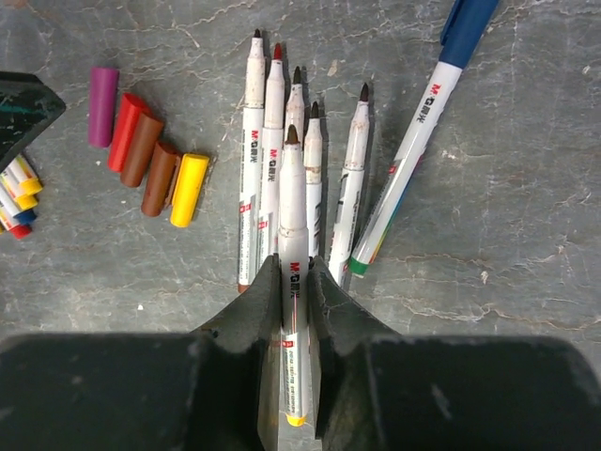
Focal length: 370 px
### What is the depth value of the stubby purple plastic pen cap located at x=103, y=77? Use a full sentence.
From the lens, the stubby purple plastic pen cap located at x=103, y=77 is about 180 mm away.

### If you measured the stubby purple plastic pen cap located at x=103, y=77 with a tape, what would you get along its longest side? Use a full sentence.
The estimate for the length of the stubby purple plastic pen cap located at x=103, y=77 is 40 mm.

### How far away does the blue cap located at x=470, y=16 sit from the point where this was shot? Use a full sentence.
Along the camera's viewing axis, the blue cap located at x=470, y=16 is 131 mm out.

